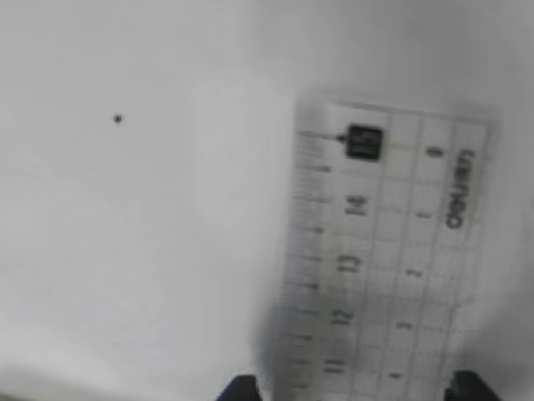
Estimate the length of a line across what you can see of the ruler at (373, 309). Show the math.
Actual size ≈ 3.1 cm
Endpoints: (282, 299), (464, 320)
Apparent size = √((464 − 282)² + (320 − 299)²) = 183 px
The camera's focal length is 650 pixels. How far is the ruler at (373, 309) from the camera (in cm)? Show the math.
Distance from the camera = focal length × actual size / apparent size = 650 × 3.1 / 183 = 11.0 cm
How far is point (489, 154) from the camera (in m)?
0.095
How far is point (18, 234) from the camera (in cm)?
10.8
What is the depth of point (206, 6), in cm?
8.6
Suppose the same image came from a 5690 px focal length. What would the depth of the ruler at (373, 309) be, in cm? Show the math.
Distance from the camera = focal length × actual size / apparent size = 5690 × 3.1 / 183 = 96.4 cm
